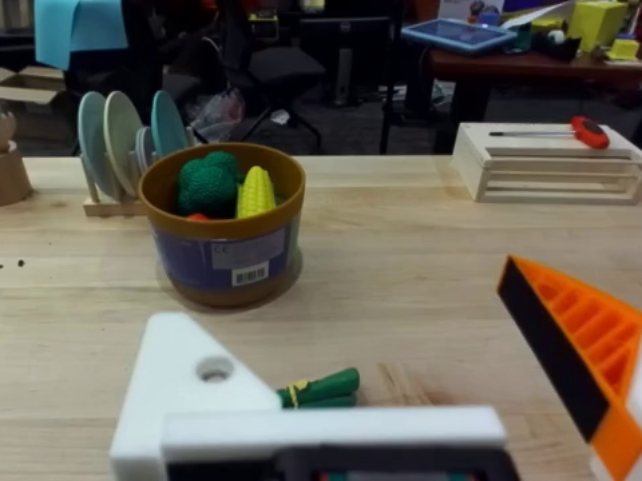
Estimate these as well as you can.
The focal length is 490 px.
camera depth of the tan bucket at (233, 221) - 35.2 cm
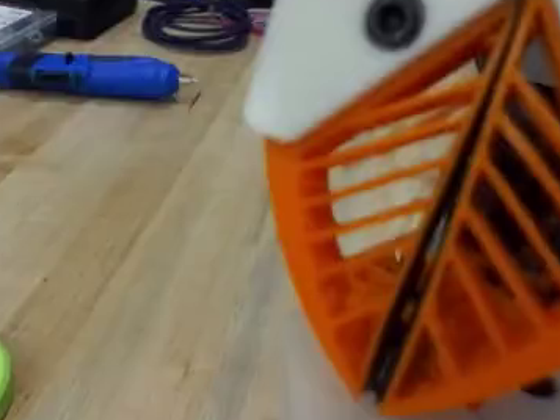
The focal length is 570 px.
camera depth of the surface at (421, 28) - 12.2 cm
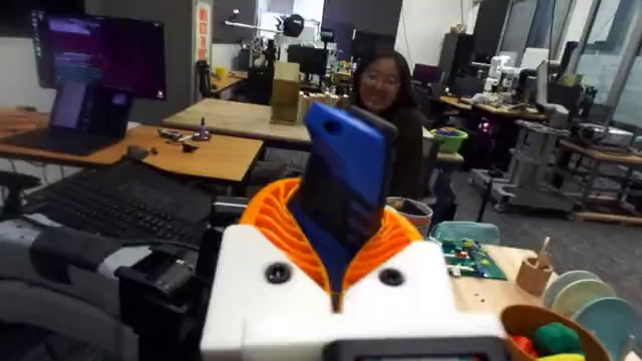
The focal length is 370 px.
camera depth of the surface at (76, 270) - 36.9 cm
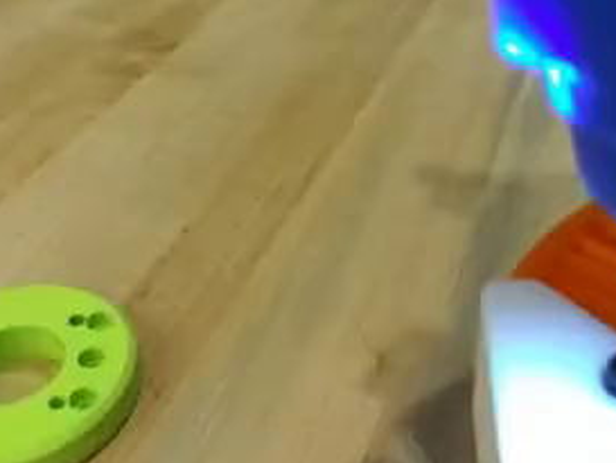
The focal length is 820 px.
camera depth of the surface at (134, 166) - 46.5 cm
